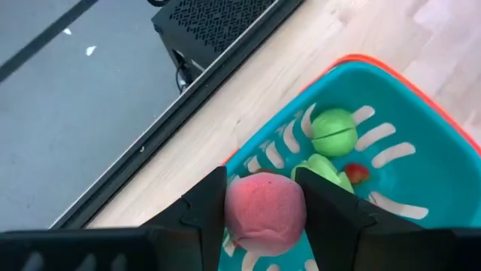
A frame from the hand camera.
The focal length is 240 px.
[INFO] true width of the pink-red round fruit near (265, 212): 29 mm
